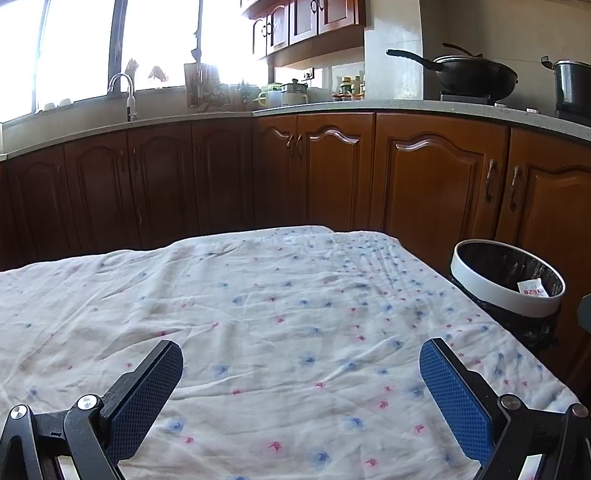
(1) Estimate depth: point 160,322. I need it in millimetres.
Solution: Roughly 287 mm.
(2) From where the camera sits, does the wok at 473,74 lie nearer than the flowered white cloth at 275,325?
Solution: No.
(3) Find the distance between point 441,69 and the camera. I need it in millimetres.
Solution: 789 mm.
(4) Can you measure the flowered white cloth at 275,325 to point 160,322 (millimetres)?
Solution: My estimate is 128 mm.
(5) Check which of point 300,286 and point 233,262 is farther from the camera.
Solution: Point 233,262, by depth.
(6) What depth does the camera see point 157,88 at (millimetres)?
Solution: The depth is 1612 mm.
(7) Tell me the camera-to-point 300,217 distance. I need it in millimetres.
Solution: About 1382 mm from the camera.
